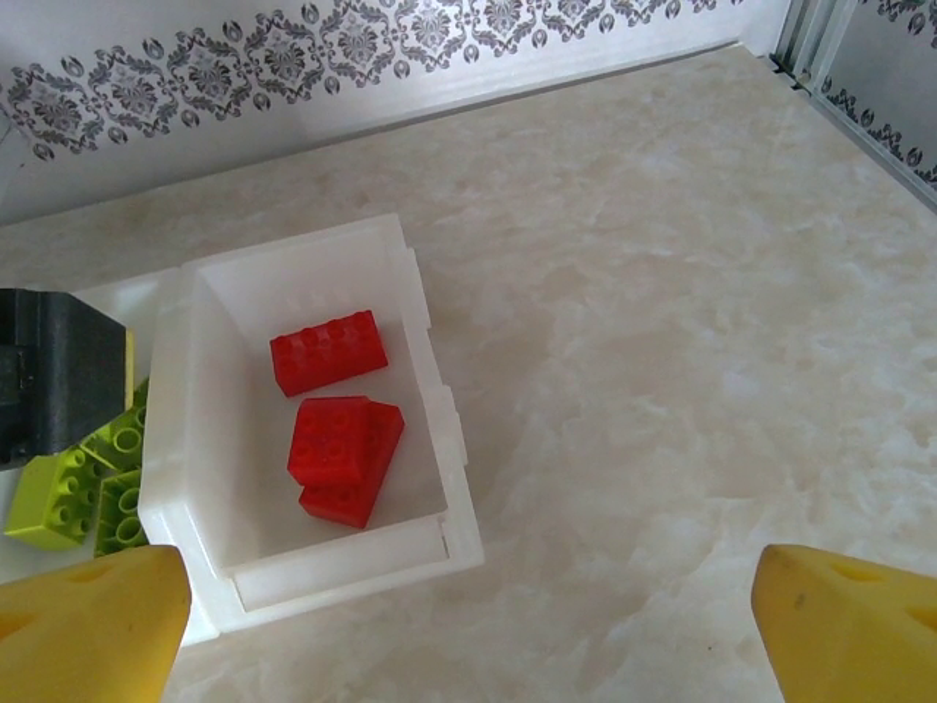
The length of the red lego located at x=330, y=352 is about 6 centimetres.
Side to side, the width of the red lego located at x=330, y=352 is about 4 centimetres.
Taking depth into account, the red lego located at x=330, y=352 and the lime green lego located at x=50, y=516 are 16 centimetres apart.
